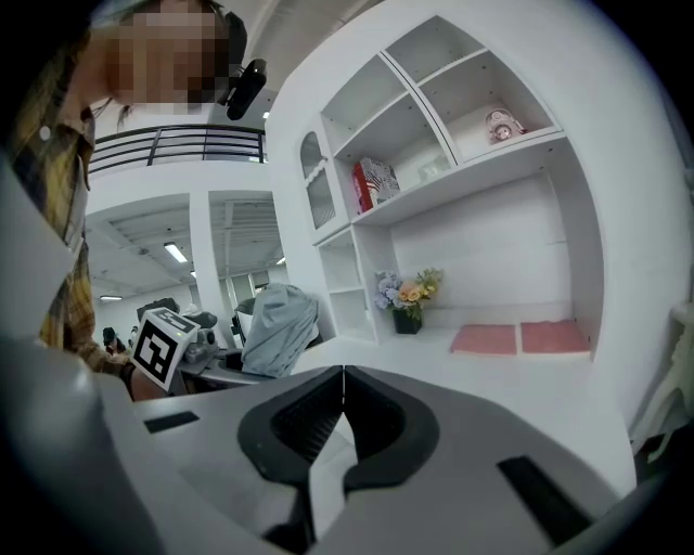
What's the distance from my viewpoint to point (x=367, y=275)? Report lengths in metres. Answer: About 0.624 m from the camera.
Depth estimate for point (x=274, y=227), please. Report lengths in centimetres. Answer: Roughly 310.9 cm.
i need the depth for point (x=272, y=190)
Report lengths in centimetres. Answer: Looks like 177.2 cm.
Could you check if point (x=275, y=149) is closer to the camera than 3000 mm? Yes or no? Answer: Yes
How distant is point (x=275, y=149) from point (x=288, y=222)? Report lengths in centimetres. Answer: Roughly 102.3 cm in a straight line.
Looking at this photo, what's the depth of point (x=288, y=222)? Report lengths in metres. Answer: 1.551 m.
